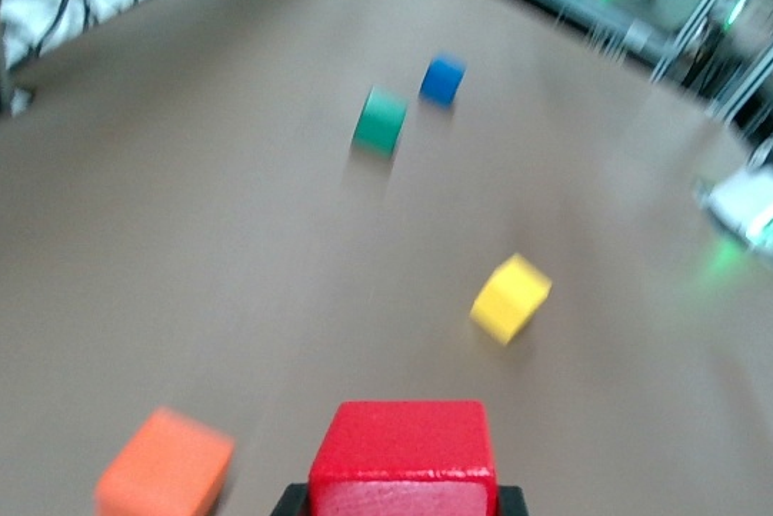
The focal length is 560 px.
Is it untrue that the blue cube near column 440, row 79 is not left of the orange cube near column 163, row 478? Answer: No
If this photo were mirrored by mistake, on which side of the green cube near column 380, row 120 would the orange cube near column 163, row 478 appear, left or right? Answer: Right
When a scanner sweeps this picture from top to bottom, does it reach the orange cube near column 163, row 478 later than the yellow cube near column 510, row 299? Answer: Yes
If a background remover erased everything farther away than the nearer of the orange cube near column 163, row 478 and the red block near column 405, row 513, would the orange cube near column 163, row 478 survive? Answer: No
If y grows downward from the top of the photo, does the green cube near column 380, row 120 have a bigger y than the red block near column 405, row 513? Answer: No
